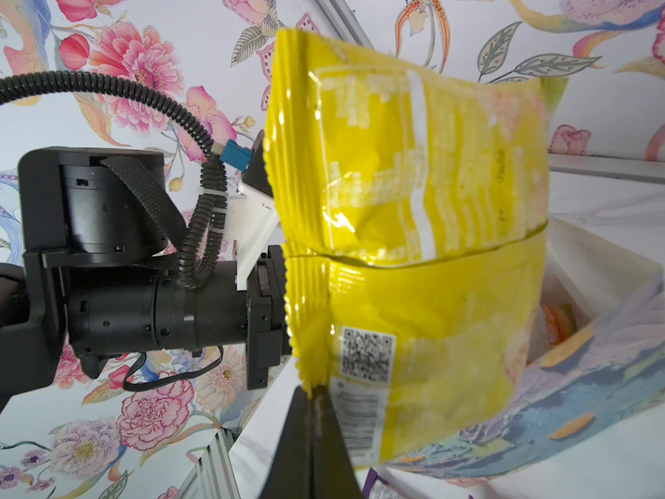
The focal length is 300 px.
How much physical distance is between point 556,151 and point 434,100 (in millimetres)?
547

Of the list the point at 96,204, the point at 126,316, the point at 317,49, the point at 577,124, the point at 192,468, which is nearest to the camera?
the point at 317,49

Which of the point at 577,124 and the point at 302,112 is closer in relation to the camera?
the point at 302,112

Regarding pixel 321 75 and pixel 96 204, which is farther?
pixel 96 204

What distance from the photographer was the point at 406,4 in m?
0.43

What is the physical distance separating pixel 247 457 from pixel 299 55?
26.62 inches

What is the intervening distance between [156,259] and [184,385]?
0.50 metres

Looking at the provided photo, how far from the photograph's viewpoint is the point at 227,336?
0.20m

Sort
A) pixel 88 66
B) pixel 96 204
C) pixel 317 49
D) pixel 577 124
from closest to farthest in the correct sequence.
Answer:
pixel 317 49 → pixel 96 204 → pixel 88 66 → pixel 577 124

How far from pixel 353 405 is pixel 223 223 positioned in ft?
0.46

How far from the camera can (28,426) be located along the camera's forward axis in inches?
18.21

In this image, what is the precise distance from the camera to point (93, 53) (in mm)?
360

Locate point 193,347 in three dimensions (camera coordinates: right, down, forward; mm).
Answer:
(-94, 61, 200)

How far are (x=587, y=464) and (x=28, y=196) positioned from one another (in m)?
0.49

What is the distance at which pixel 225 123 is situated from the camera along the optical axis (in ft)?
1.57

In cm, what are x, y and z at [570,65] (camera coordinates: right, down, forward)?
(29.2, -21.3, 38.5)

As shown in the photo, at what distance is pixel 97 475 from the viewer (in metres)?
0.55

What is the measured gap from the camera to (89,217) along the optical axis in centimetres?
15.5

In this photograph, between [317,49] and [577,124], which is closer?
[317,49]

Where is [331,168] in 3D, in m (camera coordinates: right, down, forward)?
(-0.001, -0.019, 0.074)

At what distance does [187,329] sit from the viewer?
19.2 cm

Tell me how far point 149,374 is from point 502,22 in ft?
2.47

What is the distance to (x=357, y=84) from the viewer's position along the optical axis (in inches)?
2.75
